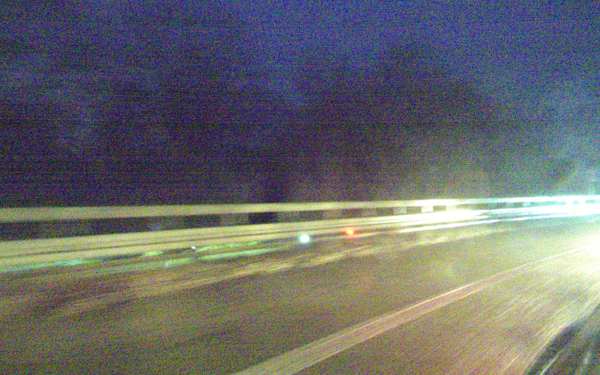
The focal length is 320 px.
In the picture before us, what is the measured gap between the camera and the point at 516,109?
4123cm

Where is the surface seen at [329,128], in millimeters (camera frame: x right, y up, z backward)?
(1588, 3050, -17353)

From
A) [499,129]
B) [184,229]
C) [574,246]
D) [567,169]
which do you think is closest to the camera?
[184,229]

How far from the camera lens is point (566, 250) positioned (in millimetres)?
7622

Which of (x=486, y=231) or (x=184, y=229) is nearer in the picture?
(x=184, y=229)

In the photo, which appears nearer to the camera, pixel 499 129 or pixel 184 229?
pixel 184 229

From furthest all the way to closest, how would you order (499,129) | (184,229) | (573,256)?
(499,129)
(573,256)
(184,229)

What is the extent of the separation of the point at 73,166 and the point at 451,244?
16568 mm

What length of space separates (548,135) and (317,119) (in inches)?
1516

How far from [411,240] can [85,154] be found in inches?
591

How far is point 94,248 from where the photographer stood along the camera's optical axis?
33.8 meters

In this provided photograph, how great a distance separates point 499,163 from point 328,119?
1373 inches

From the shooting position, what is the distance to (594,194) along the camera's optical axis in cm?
1666

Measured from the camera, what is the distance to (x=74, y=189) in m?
47.4

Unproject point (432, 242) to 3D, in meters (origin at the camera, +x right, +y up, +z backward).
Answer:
(3.55, -1.41, -8.66)

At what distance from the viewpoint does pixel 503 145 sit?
4145 cm

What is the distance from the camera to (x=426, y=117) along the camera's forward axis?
50.4 feet

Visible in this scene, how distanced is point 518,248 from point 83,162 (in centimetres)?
1596

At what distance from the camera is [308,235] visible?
745cm

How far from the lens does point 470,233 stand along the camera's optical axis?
9.92 m

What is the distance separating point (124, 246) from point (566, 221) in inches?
1435

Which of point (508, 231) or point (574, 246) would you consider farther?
point (508, 231)

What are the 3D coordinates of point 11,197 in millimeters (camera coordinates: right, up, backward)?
(-13063, -447, -14479)
